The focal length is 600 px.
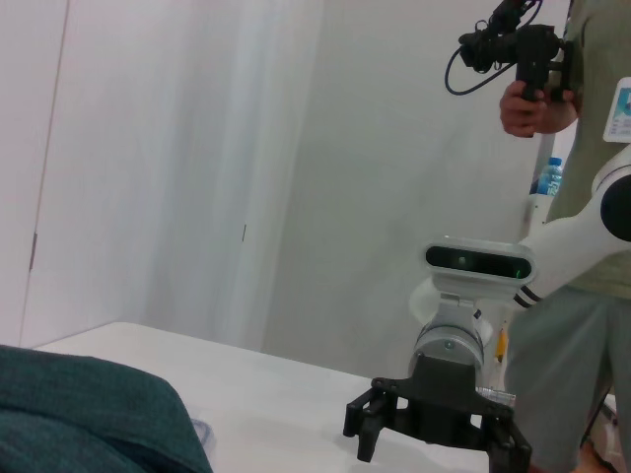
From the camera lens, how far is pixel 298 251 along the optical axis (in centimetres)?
172.5

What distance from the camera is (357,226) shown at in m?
1.715

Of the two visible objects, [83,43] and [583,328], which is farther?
[583,328]

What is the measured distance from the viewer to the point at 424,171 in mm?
1695

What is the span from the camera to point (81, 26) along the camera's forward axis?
68.4 centimetres

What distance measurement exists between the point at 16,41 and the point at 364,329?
4.301ft

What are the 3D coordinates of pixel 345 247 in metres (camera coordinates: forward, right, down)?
(1.720, 0.104, 0.025)

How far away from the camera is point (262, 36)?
1.229 m

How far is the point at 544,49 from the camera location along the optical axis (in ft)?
2.863

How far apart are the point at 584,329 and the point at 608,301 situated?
0.194 feet

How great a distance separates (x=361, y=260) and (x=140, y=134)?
970mm

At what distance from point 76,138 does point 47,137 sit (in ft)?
0.161

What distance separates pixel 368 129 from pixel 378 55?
202mm

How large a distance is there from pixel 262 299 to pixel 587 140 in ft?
3.123

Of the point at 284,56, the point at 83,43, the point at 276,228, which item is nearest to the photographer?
the point at 83,43

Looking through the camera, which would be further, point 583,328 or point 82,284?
point 583,328

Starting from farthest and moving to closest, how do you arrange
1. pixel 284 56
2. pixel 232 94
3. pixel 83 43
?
pixel 284 56, pixel 232 94, pixel 83 43

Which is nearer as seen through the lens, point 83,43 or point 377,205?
point 83,43

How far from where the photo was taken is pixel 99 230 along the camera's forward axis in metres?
0.814

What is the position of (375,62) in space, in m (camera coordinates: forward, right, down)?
(1.671, 0.182, -0.490)

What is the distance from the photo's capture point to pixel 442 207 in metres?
1.699

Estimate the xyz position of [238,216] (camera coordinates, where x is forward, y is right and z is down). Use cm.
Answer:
(132.0, -15.7, -5.0)

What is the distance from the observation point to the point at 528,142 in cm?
167.0
